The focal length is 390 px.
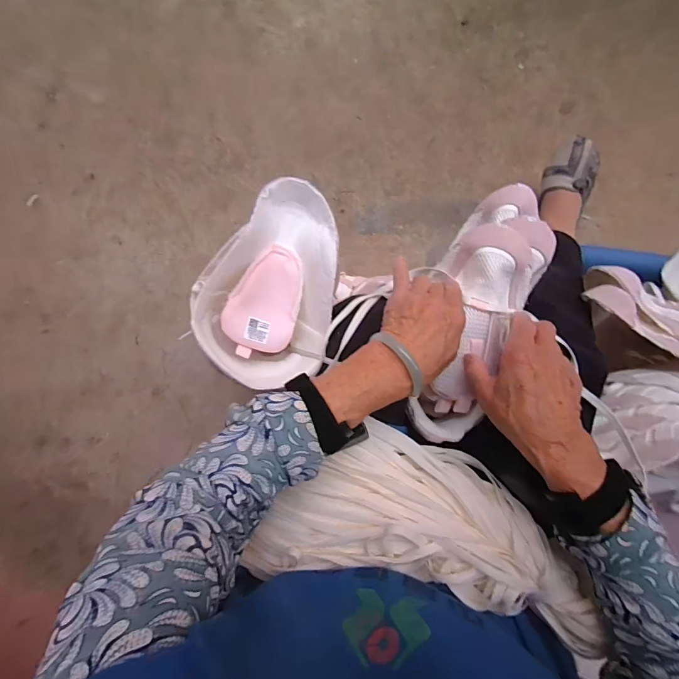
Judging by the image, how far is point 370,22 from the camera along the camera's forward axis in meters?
0.870

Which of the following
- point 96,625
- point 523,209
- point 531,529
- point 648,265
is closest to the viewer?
point 96,625

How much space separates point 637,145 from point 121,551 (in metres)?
1.025

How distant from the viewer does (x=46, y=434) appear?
0.893 metres

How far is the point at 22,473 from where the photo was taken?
912mm

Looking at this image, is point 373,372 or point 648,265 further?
point 648,265

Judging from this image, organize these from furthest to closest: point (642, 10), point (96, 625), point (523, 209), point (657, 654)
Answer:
point (642, 10), point (523, 209), point (657, 654), point (96, 625)

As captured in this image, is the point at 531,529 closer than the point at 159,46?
Yes

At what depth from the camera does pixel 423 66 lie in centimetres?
84.9

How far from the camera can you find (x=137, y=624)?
0.652ft

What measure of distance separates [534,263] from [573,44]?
73.1 cm

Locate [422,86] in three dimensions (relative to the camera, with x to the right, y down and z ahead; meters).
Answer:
(0.179, -0.547, 0.847)

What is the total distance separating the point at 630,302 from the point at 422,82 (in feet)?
2.160

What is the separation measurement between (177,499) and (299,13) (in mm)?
1076

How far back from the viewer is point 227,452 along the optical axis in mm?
286

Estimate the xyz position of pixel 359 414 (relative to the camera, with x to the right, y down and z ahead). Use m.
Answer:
(0.016, 0.061, 0.320)

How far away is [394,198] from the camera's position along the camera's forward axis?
0.831 m

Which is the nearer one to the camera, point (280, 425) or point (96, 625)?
point (96, 625)

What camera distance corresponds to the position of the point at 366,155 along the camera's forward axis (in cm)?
82.7

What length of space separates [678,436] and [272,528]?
436 mm

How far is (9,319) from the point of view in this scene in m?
0.922

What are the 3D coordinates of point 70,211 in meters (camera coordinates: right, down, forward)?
(-0.637, -0.304, 0.926)

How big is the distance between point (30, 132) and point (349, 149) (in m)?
0.787
